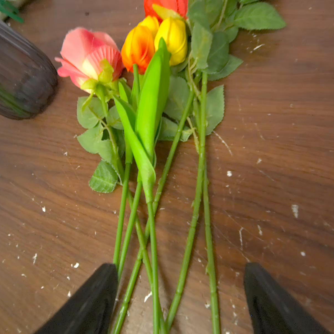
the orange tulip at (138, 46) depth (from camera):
18.7 cm
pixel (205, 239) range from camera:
16.0 cm
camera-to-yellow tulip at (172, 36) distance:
19.1 cm
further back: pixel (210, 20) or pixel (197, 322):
pixel (210, 20)
